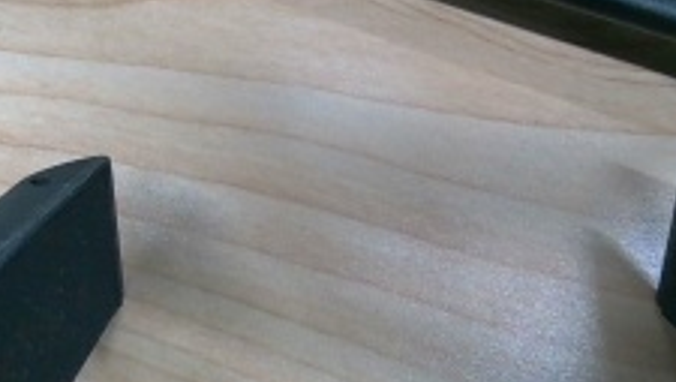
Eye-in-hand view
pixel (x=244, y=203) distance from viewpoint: 13.5 centimetres
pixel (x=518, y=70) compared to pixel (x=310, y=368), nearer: pixel (x=310, y=368)
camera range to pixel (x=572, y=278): 12.8 centimetres
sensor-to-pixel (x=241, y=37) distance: 14.9 centimetres
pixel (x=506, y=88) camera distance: 14.3 centimetres
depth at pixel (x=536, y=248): 13.0 centimetres
